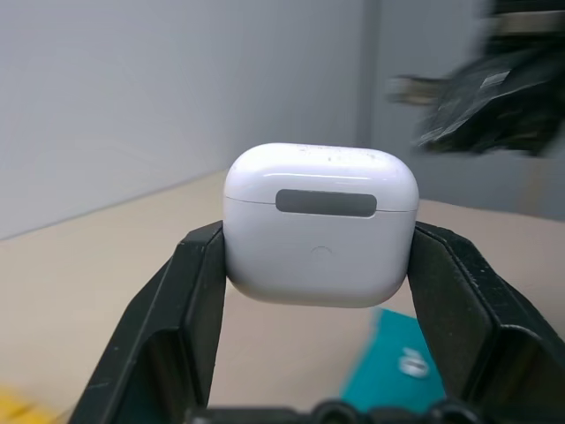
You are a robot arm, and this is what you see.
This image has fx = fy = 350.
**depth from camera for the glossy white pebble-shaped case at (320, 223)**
about 8.6 centimetres

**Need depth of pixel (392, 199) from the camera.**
about 8.3 centimetres

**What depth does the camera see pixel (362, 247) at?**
about 8.7 centimetres

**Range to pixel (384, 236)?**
about 8.6 centimetres

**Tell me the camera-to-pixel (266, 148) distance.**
about 8.5 centimetres

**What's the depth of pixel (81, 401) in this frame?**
about 5.4 centimetres

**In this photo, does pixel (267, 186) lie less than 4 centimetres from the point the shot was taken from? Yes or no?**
no

